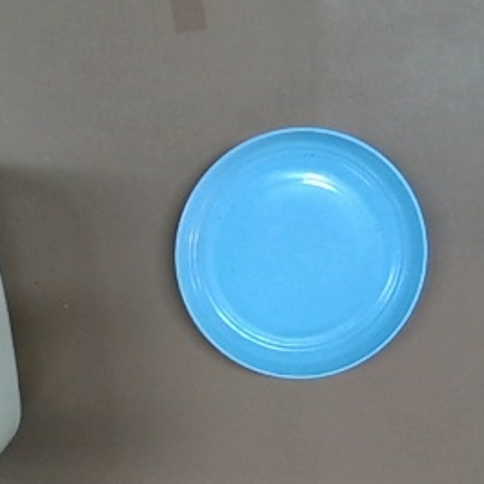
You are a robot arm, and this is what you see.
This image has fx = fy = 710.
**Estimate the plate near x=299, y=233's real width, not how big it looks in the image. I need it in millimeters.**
Roughly 200 mm.

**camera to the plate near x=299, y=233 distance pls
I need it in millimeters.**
566 mm.

